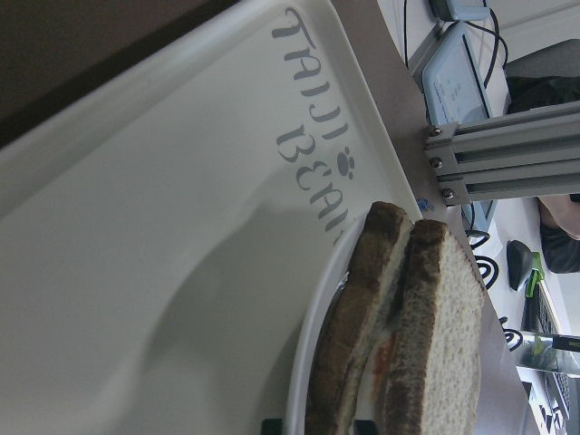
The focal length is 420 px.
Input: From the camera, how far is the surface at <227, 82>? Round it. Reply in plain English.
Output: By my estimate, the surface at <227, 82> is 20 centimeters from the camera.
Input: How do the tray at <137, 227> and the surface at <290, 104> compare, which is closer to the camera? Reply in plain English.
Output: Looking at the tray at <137, 227> and the surface at <290, 104>, the camera sits closer to the tray at <137, 227>.
Input: Distance from camera to the surface at <176, 370> minus distance to the surface at <14, 338>: what is it? Round it. Reply in plain English.
Output: The additional distance from the camera to the surface at <176, 370>, beyond the surface at <14, 338>, is 4 centimeters.
